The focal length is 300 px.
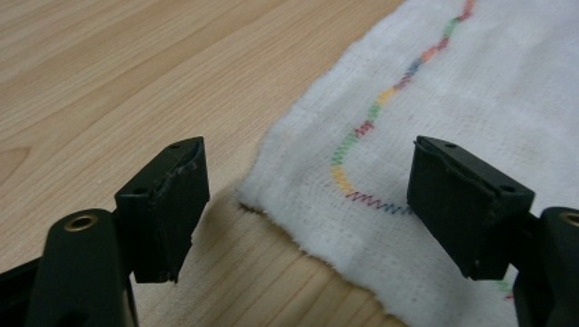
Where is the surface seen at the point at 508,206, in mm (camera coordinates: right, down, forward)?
(49, 9, 65)

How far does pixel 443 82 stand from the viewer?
135 mm

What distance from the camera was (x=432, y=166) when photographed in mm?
85

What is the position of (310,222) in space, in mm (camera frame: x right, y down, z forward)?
(7, 21, 105)

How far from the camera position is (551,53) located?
14.5 centimetres

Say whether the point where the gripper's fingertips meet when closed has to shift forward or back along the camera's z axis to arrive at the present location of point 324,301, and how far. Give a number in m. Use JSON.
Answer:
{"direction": "back", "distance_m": 0.018}

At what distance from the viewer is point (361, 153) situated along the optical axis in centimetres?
11.8

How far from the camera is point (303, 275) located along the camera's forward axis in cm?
9.7

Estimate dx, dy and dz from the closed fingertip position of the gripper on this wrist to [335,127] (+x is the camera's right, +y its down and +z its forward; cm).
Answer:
(0.9, -1.7, 1.2)

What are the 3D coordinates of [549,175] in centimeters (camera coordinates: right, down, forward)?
(10.2, 0.4, 11.5)

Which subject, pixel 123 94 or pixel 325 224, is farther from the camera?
pixel 123 94

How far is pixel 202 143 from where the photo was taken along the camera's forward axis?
3.62 inches

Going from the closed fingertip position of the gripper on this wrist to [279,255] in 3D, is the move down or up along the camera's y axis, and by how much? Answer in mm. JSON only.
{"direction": "down", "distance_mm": 29}

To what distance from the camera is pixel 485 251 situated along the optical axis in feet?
0.230

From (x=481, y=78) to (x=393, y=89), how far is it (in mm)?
43

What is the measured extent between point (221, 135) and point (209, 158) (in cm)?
1.1

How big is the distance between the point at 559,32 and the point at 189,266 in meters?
0.207

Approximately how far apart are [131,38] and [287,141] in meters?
0.096

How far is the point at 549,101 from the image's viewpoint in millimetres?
131

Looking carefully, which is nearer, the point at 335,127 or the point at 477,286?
the point at 477,286

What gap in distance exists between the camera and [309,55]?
0.464 ft

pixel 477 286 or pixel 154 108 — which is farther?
pixel 154 108

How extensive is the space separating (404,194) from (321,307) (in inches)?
1.99

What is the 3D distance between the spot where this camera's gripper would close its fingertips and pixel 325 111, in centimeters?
2.9

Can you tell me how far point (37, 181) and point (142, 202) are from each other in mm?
78
